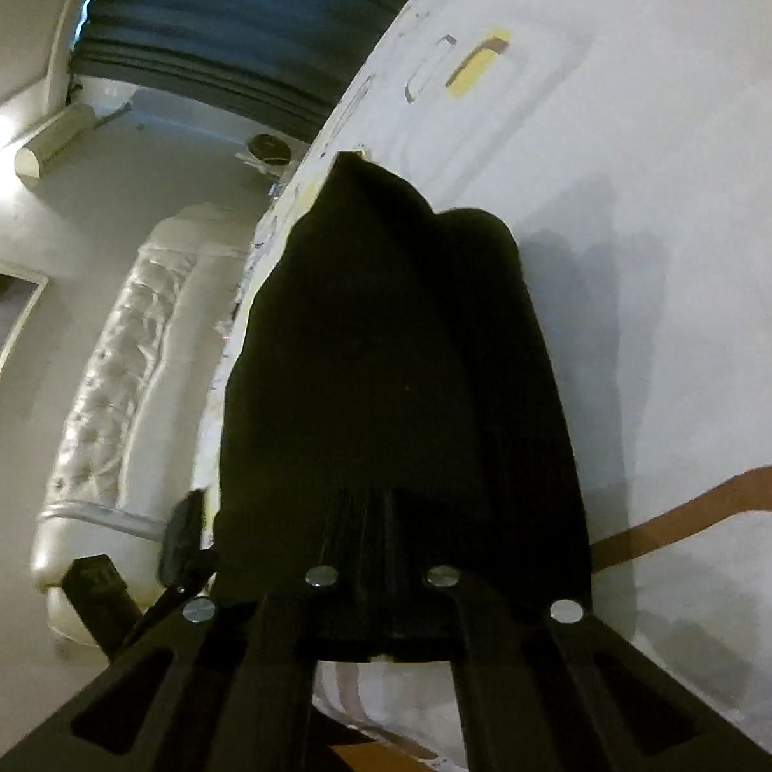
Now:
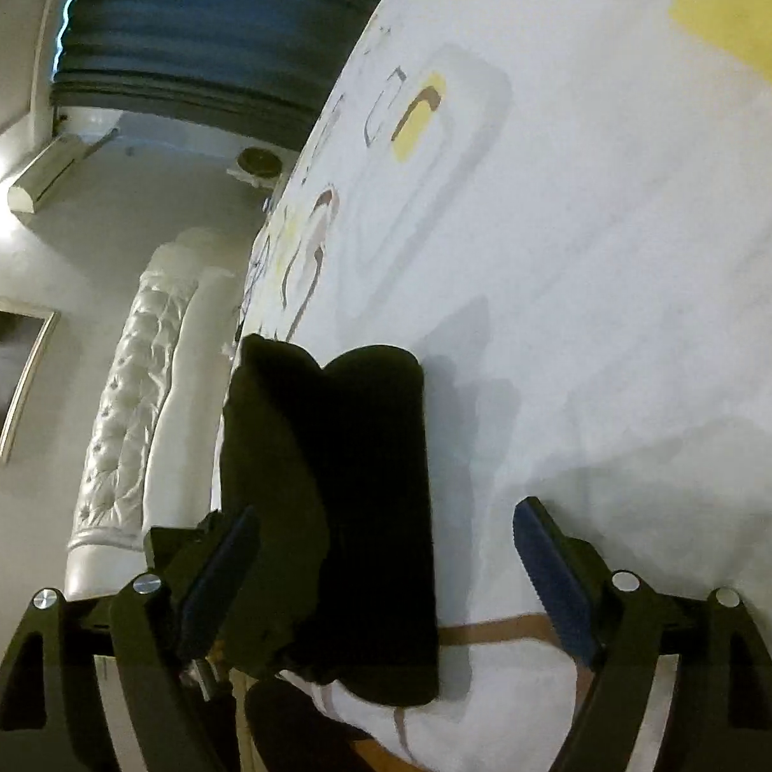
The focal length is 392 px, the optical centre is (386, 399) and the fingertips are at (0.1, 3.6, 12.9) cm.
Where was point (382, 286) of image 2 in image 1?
[448, 194]
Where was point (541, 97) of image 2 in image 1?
[631, 22]
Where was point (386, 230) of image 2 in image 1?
[448, 150]
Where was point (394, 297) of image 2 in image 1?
[469, 197]
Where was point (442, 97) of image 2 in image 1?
[508, 42]
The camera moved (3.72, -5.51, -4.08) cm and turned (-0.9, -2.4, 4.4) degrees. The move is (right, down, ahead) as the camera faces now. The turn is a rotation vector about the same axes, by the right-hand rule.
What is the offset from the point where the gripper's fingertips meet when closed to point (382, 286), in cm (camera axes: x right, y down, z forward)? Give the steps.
Match in image 1: (448, 194)
Lens distortion: too large to triangulate
Depth by eye ≈ 24.4 cm
Right of the camera ≈ -0.3 cm
Down from the camera ≈ -7.3 cm
From the fingertips = (right, down, depth) − fingertips = (-0.3, -7.3, 24.4) − (0.1, 3.6, 12.9) = (-0.4, -10.9, 11.5) cm
Between the fingers? no
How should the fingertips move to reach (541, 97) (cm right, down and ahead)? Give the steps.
Match in image 1: (631, 22)
Lens distortion: too large to triangulate
Depth by eye ≈ 12.3 cm
Right of the camera ≈ 6.8 cm
Down from the camera ≈ -13.3 cm
From the fingertips = (right, down, depth) − fingertips = (6.8, -13.3, 12.3) − (0.1, 3.6, 12.9) = (6.7, -16.9, -0.6) cm
Between the fingers? no
